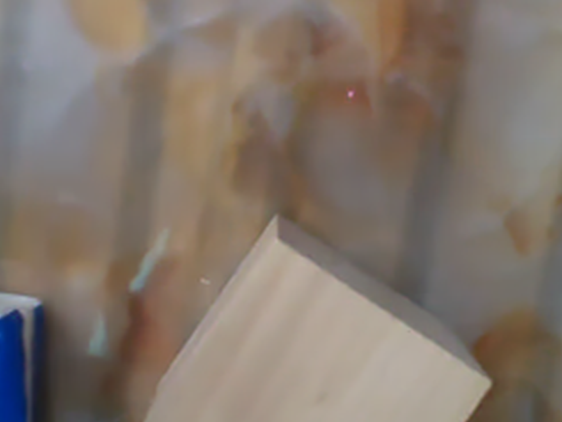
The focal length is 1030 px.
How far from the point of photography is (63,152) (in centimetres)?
28.6

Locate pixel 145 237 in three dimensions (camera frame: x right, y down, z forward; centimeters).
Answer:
(-3.8, 0.7, 29.0)

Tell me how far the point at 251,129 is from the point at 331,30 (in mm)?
34

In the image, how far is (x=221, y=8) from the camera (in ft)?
0.93

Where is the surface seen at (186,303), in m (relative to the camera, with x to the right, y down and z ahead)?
(-0.027, 0.026, 0.292)

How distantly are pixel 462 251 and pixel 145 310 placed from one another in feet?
0.30

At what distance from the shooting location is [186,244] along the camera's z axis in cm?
29.0

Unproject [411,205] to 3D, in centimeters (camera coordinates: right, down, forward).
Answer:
(3.6, -0.2, 29.0)

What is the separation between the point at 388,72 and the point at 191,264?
7.6 cm

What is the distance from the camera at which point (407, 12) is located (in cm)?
28.5

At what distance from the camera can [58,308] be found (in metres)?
0.29

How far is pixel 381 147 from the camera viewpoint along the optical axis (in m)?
0.29

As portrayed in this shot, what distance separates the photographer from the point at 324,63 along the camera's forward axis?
286mm

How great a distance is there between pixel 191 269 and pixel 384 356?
0.10 meters

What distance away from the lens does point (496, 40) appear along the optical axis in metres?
0.29

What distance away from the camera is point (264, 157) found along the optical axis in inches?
11.34
